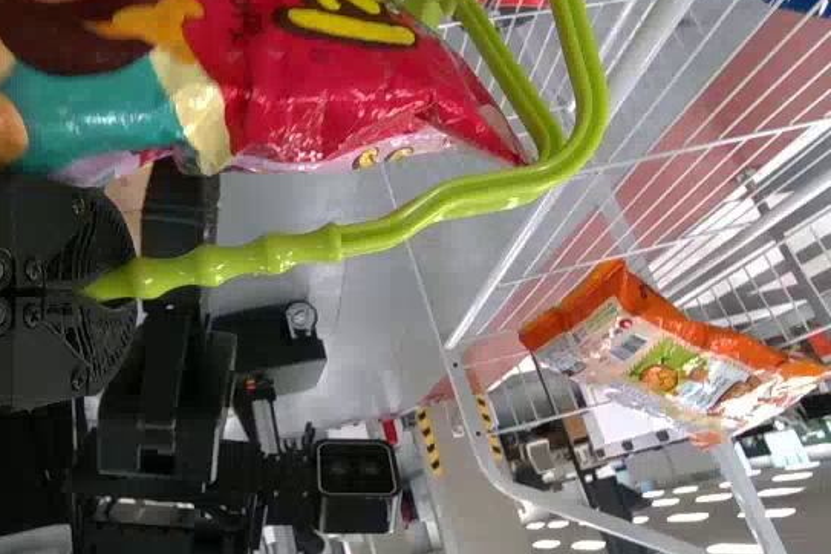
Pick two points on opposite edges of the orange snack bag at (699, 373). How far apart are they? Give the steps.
Physical span ~ 22.3 cm
Edges: (562, 302), (777, 414)
Span in pixels = sqrt((777 - 562)**2 + (414 - 302)**2) = 242 px
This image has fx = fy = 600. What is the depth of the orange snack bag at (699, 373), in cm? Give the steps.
Depth = focal length * physical span / span in pixels = 600 * 22.3 / 242 = 55.3 cm
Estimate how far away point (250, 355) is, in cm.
263.1
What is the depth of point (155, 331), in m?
0.257
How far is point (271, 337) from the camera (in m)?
2.675
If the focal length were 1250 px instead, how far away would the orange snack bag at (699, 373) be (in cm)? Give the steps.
Depth = focal length * physical span / span in pixels = 1250 * 22.3 / 242 = 115.2 cm
